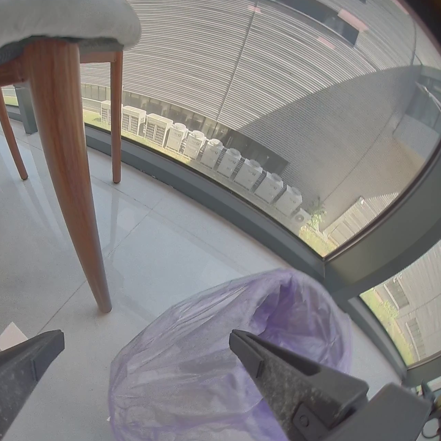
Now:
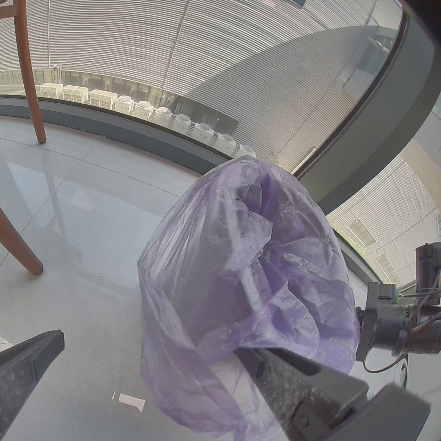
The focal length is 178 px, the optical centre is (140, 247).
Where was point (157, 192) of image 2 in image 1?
[214, 252]
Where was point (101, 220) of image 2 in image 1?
[164, 273]
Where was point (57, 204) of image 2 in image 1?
[128, 250]
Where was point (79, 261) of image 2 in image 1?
[142, 307]
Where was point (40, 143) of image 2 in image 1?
[114, 183]
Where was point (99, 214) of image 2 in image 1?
[163, 267]
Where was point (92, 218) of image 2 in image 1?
[157, 270]
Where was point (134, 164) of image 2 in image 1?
[196, 221]
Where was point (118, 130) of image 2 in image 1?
[186, 184]
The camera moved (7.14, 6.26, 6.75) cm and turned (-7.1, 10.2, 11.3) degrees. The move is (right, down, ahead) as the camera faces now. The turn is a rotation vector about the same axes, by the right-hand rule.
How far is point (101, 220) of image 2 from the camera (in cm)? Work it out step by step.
Same point in image 1: (164, 273)
Lens distortion: small
Without the rotation = (164, 273) rotated by (7.1, -10.2, -11.3) degrees = (135, 249)
Shift in x = 135 - 101 = 34 px
Pixels from centre = 135 - 140 = -5 px
Depth = (focal length * move right - pixels from centre * move ahead) / shift = (178 * 7.14 - (-5) * 6.75) / 34 = (1270.92 - (-33.75)) / 34 = 1304.67 / 34 = 38.4 cm
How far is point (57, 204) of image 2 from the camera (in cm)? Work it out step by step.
Same point in image 1: (128, 250)
Lens distortion: too large to triangulate
Estimated depth ~ 36.9 cm
